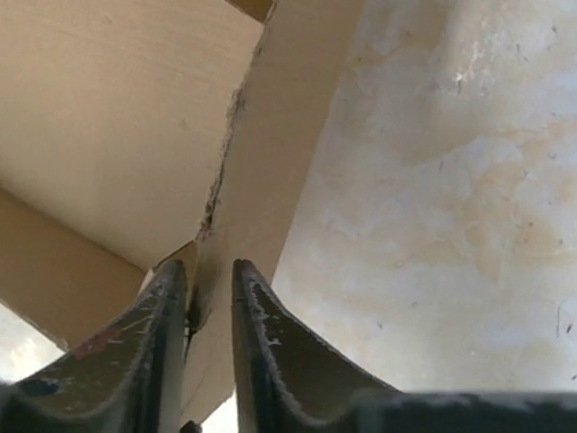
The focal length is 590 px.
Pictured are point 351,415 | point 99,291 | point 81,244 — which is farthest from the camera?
point 81,244

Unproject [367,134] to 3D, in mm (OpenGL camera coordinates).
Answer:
(30, 31, -230)

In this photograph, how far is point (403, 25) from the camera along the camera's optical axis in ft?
0.693

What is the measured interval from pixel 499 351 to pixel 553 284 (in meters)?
0.034

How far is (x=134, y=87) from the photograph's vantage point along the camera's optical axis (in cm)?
26.4

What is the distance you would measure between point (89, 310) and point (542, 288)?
0.183 meters

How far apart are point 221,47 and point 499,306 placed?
146mm

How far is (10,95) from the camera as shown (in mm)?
304

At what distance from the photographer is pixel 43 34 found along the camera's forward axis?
28.1 centimetres

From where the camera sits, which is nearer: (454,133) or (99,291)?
(454,133)

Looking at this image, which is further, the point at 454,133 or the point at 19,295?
the point at 19,295

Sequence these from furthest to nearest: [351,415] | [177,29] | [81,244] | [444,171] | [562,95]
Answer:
[81,244]
[177,29]
[444,171]
[562,95]
[351,415]

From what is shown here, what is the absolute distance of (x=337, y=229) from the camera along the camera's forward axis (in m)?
0.247

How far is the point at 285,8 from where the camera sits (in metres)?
0.142

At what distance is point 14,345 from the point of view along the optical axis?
38.2 centimetres

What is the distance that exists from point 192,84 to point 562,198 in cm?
14.8

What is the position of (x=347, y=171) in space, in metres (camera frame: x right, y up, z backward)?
(0.022, 0.018, -0.237)

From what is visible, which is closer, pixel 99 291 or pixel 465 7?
pixel 465 7

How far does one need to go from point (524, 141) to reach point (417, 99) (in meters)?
0.038

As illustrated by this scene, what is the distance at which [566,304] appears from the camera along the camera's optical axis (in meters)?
0.217

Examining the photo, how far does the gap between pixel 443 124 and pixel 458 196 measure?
2.7 centimetres

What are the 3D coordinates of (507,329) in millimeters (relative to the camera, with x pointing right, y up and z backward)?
(80, -41, -229)

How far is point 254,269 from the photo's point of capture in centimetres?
13.4
